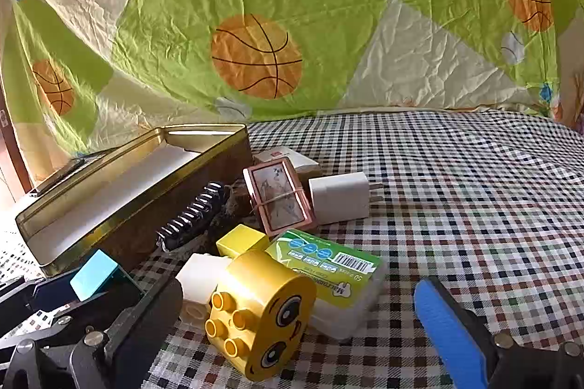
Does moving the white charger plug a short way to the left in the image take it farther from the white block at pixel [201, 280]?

no

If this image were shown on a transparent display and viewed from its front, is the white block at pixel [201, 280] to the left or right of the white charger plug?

left

